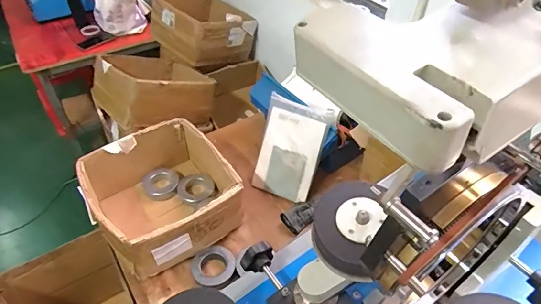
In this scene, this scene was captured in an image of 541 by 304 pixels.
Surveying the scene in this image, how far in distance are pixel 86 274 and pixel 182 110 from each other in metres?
0.580

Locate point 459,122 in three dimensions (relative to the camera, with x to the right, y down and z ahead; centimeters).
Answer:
(7.8, -1.2, 15.2)

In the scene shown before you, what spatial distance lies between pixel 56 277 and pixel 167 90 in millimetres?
626

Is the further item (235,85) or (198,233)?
(235,85)

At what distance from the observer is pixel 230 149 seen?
1361 millimetres

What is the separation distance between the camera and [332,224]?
51.8 centimetres

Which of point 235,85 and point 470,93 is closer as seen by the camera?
point 470,93

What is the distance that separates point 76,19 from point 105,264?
1410 millimetres

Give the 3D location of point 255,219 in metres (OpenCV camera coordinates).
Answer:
(-0.043, 0.193, 1.048)

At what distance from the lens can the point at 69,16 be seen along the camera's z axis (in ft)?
6.168

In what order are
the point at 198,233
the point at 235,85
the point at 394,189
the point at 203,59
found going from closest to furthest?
the point at 394,189
the point at 198,233
the point at 203,59
the point at 235,85

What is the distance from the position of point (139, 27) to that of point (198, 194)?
1101 mm

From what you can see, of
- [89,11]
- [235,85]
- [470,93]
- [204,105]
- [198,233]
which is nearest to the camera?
[470,93]

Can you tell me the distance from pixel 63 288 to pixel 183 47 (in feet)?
3.109

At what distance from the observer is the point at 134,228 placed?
1.018 meters

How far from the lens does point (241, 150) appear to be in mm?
1352

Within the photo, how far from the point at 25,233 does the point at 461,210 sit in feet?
6.490

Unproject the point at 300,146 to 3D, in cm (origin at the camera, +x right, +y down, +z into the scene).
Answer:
(8.6, -1.6, 104.4)

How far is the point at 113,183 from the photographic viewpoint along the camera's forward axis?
1.064m

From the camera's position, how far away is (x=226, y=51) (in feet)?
4.934

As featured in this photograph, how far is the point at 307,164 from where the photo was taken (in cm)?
104.4

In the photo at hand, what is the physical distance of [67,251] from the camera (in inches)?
37.92

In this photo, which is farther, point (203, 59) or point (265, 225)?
point (203, 59)
